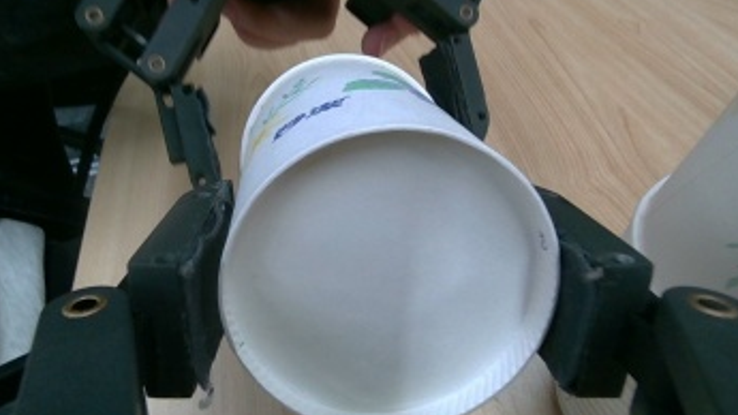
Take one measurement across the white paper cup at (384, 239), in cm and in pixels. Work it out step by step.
Actual size ≈ 5.3 cm
Edge pixels: (261, 381), (473, 138)
Size in the image = sqrt((473 - 261)^2 + (381 - 138)^2) = 322 px
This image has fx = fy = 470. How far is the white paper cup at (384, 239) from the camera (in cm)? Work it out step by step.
Distance from the camera = focal length * actual size / size in the image = 470 * 5.3 / 322 = 7.7 cm
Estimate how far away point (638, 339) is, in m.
0.07
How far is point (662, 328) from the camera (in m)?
0.06
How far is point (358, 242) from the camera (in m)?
0.08
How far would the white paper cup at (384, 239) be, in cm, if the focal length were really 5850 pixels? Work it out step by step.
Distance from the camera = focal length * actual size / size in the image = 5850 * 5.3 / 322 = 96.3 cm
